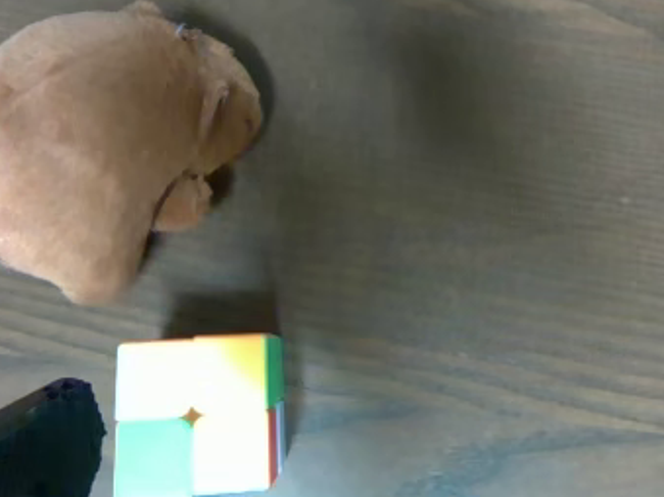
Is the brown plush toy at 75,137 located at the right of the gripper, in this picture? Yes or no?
no
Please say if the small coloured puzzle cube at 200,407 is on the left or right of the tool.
left
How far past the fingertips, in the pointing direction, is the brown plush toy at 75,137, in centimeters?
approximately 11.0 centimeters
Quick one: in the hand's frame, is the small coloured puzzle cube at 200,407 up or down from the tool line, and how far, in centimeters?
down by 8.1 centimeters
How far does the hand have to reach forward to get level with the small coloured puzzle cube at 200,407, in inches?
approximately 3.2 inches
